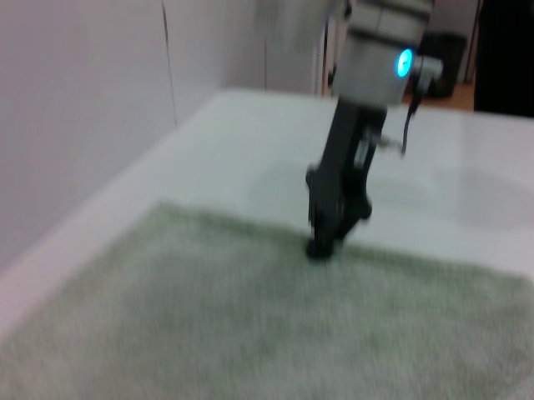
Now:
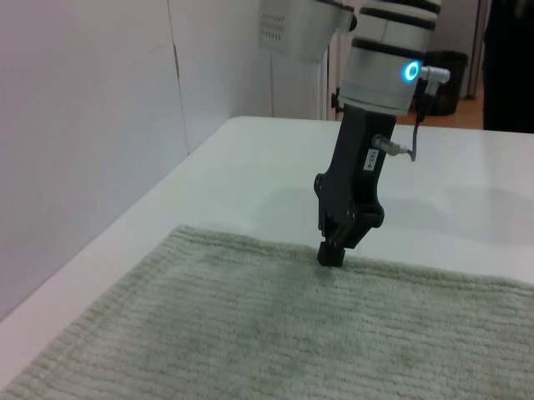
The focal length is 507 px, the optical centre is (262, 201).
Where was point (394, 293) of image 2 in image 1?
[368, 278]
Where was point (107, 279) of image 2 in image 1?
[85, 252]
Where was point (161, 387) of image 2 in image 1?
[132, 361]
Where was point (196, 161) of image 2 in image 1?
[182, 135]
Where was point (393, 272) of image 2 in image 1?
[369, 257]
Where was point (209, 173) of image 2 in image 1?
[195, 149]
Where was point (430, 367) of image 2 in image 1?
[398, 352]
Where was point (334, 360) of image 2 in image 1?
[304, 342]
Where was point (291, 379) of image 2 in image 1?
[261, 359]
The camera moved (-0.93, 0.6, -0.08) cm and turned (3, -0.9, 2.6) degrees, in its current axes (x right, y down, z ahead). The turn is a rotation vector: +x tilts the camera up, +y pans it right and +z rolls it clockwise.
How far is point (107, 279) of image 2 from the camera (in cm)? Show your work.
In image 1: (85, 252)
Lens distortion: small
With the camera's turn undone = (85, 252) rotated by (-3, 0.9, -2.6) degrees = (96, 286)
Shift in x = 96 - 107 = -11 px
Pixels from centre = 96 - 262 = -166 px
Depth = (focal length * move right - pixels from centre * move ahead) / shift = (507 * (-0.93) - (-166) * (-0.08)) / (-11) = (-471.51 - 13.28) / (-11) = -484.79 / (-11) = 44.1 cm
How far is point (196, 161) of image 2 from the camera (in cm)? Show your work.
In image 1: (182, 135)
Lens distortion: small
With the camera's turn undone = (182, 135) rotated by (-3, 0.9, -2.6) degrees = (188, 165)
Shift in x = 188 - 196 = -8 px, too small to triangulate
Depth by eye ~ 65.7 cm
